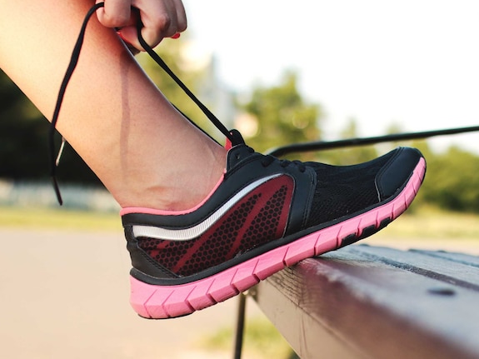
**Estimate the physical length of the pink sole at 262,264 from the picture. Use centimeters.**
26.5 centimeters.

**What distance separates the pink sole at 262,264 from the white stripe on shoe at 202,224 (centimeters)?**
6.3 centimeters.

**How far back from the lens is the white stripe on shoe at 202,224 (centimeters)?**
75.4 centimeters.

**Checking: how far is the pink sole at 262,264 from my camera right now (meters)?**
0.747 meters.

